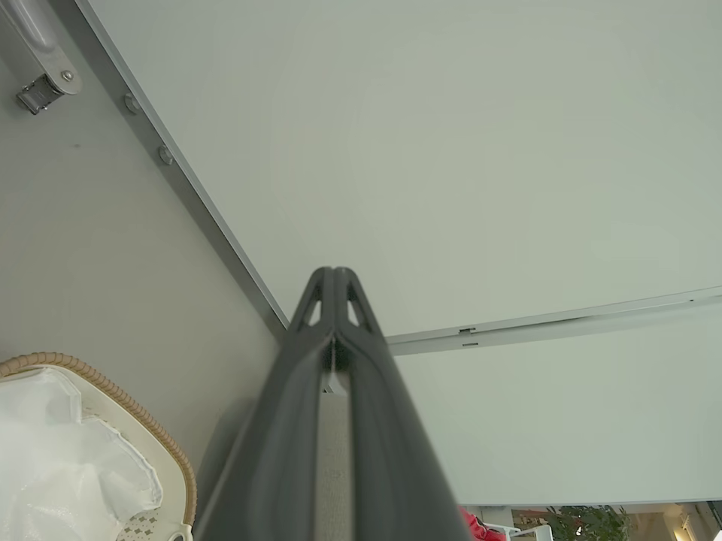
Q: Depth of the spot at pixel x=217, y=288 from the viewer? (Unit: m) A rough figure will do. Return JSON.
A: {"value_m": 0.75}
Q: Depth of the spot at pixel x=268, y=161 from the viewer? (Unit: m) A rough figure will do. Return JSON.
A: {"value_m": 0.61}
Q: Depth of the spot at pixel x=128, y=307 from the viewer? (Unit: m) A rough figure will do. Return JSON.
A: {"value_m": 0.53}
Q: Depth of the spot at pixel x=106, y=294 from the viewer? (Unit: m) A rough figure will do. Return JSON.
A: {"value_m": 0.50}
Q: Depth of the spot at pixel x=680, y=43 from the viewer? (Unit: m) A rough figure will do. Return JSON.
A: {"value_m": 0.47}
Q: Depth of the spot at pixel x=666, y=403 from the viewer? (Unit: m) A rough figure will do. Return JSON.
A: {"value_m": 0.92}
